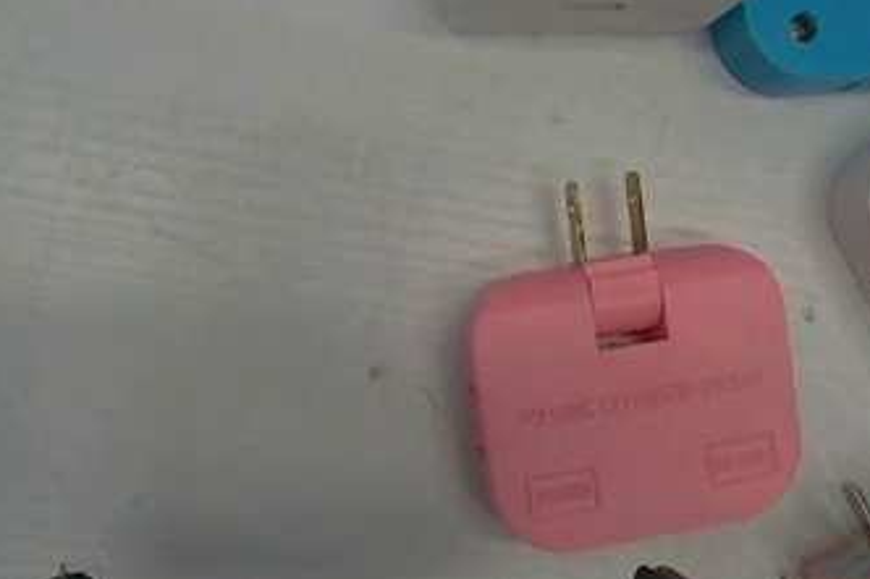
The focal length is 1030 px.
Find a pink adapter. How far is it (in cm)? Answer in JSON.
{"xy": [630, 375], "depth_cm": 20.0}
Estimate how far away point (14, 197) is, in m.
0.20
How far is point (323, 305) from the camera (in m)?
0.21
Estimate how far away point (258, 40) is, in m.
0.20
